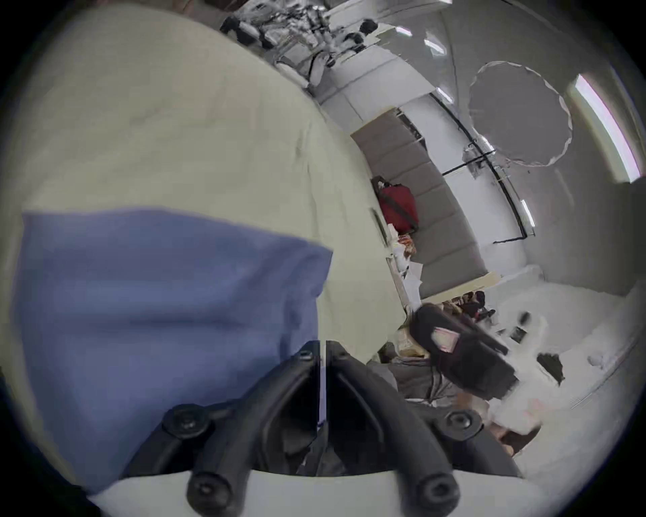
Q1. Am I right that pixel column 374, row 270 is closer to the camera than pixel column 461, row 272, or not? (Y/N)
A1. Y.

Q2. Along the viewing direction, how far away is pixel column 440, row 237? Reply in plain English.
A2. That's 80 centimeters.

Q3. What's the camera depth reading for pixel column 355, row 256? Reply in plain English.
A3. Depth: 38 centimeters.

Q4. What is the distance between the camera and pixel column 471, row 185? Reply in plain English.
A4. Around 438 centimeters.

Q5. Depth to pixel column 186, row 403, please. Reply in plain English.
A5. It's about 8 centimeters away.

Q6. How far away from the viewer does pixel column 216, row 239 sit? Reply in plain English.
A6. Looks like 15 centimeters.

Q7. Q: distance between pixel column 355, row 256 and pixel column 440, row 237? Reply in plain English.
A7. Just about 65 centimeters.

